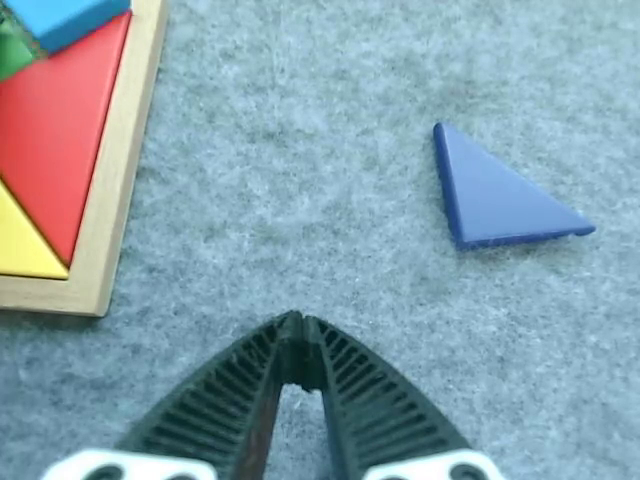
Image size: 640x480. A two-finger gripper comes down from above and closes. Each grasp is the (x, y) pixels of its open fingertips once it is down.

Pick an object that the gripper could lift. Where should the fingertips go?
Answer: [[417, 296], [547, 137]]

